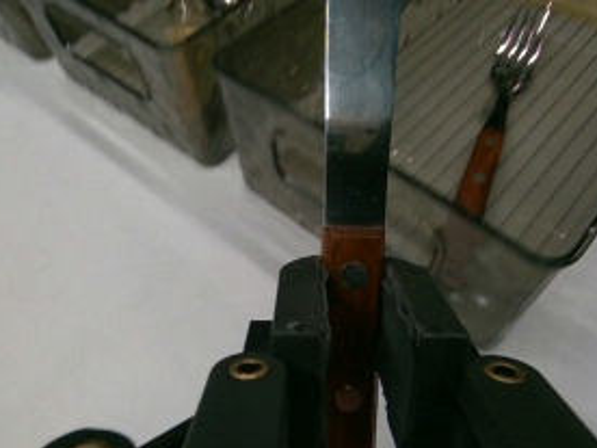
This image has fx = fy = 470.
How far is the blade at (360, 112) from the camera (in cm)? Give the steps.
True span ≈ 1.2 cm
Opposite edges: (325, 111), (390, 113)
Apparent span = √((390 - 325)² + (113 - 111)²) = 65 px
Depth = focal length · true span / apparent span = 470 · 1.2 / 65 = 8.7 cm
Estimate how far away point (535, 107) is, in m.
0.271
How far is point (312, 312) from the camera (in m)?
0.076
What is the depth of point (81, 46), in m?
0.272
